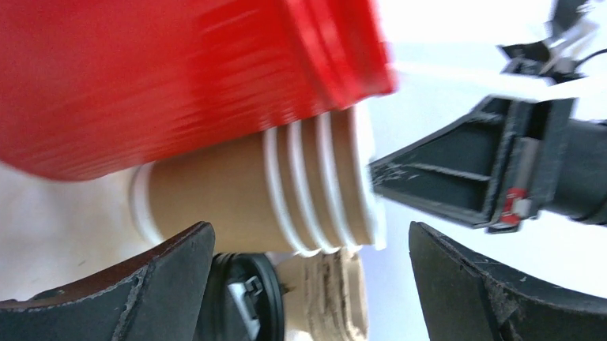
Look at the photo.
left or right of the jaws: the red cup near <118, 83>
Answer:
Left
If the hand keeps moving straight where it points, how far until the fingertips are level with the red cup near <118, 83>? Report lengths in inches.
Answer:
0.4 inches
